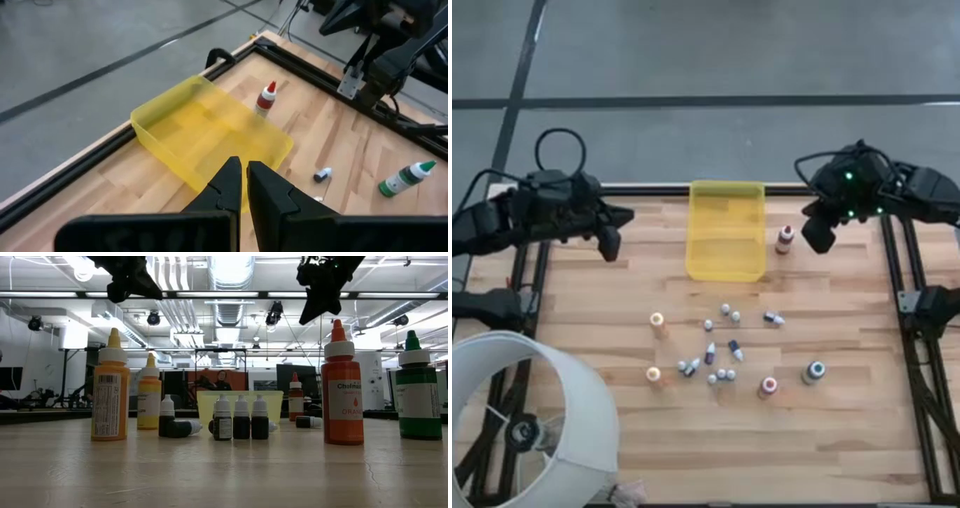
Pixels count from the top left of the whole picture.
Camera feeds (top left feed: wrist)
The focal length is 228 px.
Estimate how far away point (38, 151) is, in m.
1.239
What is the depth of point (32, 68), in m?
1.618
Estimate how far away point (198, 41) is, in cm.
230.2
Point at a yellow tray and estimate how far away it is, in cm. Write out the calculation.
Pixel: (210, 133)
Opposite edges: (179, 177), (234, 98)
Span in the image = sqrt((234 - 179)^2 + (177 - 98)^2) = 96 px
True span: about 19.6 cm
Distance = focal length * true span / span in the image = 228 * 19.6 / 96 = 46.6 cm
